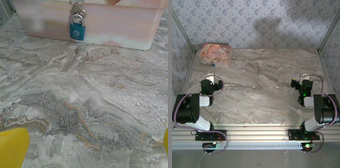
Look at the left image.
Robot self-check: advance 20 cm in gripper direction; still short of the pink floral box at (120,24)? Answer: No
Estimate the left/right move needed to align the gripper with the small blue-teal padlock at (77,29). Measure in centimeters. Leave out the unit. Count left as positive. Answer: 3
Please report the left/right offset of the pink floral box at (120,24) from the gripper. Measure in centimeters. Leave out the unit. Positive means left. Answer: -4
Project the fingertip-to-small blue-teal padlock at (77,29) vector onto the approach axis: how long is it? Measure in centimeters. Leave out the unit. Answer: 17
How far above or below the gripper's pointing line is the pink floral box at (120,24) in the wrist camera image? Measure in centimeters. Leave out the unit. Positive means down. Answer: -6
